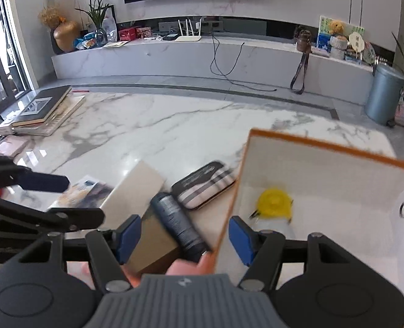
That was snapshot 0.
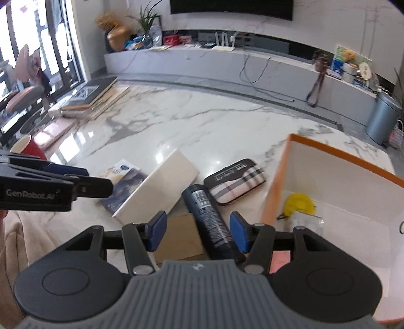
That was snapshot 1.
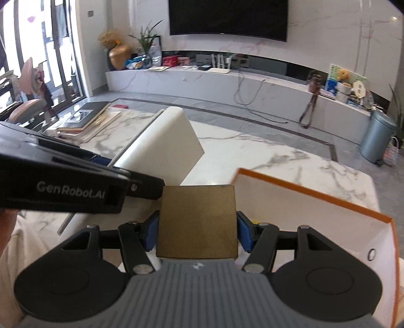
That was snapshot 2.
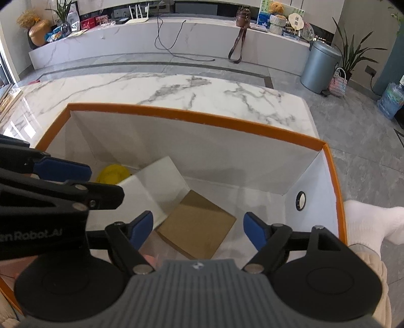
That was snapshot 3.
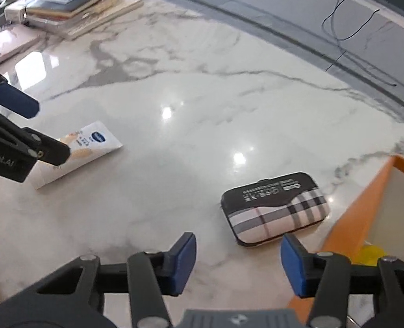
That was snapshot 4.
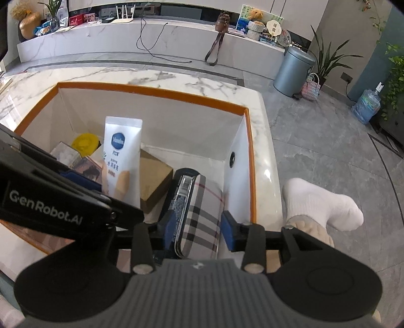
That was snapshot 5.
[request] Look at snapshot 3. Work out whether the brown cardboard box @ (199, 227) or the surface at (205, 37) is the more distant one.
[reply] the surface at (205, 37)
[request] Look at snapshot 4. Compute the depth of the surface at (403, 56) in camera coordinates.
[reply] about 1.22 m
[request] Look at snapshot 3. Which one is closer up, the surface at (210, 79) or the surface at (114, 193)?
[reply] the surface at (114, 193)
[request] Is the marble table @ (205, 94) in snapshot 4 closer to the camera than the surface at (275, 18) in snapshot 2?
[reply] yes
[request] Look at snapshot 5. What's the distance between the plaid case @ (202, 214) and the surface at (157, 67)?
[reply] about 1.41 m
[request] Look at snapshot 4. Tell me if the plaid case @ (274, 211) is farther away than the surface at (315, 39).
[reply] no
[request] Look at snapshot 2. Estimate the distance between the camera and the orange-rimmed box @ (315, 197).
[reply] about 0.24 m
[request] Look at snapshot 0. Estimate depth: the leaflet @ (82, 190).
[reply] about 0.37 m
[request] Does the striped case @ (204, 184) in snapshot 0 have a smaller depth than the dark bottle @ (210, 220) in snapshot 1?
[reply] no
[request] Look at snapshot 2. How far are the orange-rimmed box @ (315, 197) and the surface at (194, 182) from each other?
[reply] about 0.26 m
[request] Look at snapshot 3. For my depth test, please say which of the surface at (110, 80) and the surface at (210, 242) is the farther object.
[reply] the surface at (110, 80)
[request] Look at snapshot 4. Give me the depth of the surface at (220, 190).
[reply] about 0.31 m
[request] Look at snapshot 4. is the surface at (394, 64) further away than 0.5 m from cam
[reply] yes
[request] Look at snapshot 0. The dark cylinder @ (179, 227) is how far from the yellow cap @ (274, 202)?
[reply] about 0.15 m
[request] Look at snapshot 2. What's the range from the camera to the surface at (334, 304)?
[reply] about 0.03 m
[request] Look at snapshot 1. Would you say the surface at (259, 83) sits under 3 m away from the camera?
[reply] yes
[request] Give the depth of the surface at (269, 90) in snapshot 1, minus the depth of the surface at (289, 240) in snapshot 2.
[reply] 1.42 m
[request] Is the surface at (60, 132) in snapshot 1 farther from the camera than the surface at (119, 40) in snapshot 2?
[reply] no
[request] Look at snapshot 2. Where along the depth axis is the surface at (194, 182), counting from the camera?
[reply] about 0.42 m
